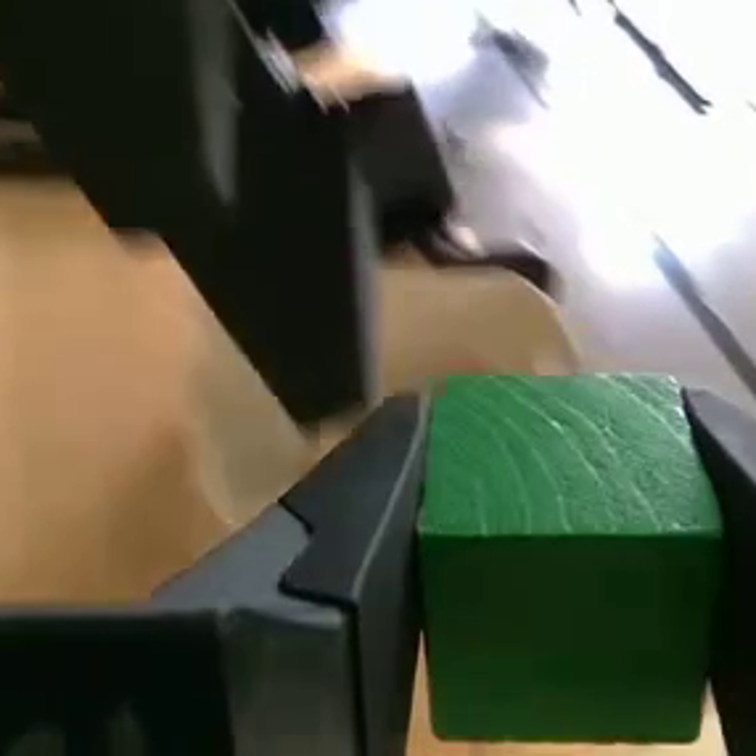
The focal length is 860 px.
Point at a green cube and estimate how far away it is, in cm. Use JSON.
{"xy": [564, 506], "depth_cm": 8.5}
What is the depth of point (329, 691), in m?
0.06
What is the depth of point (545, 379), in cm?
10.4
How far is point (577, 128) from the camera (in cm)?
277.0
